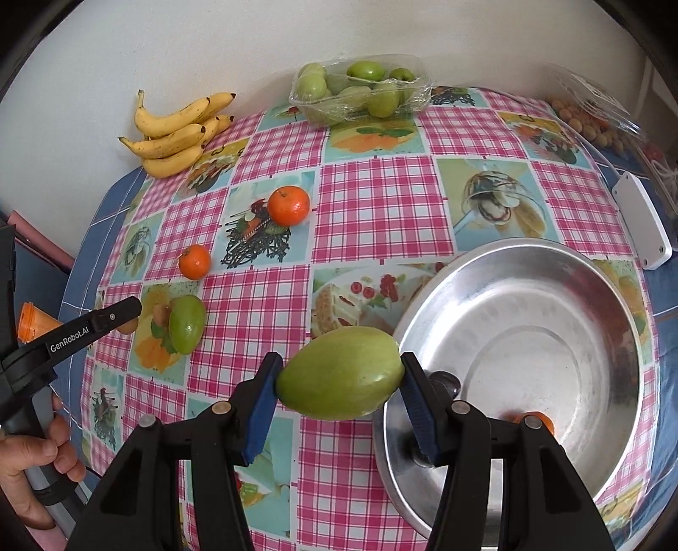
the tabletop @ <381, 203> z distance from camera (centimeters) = 23.5
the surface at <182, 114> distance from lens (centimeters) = 30.0
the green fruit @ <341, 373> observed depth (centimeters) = 9.4
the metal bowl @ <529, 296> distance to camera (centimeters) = 16.9
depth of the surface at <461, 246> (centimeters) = 20.1
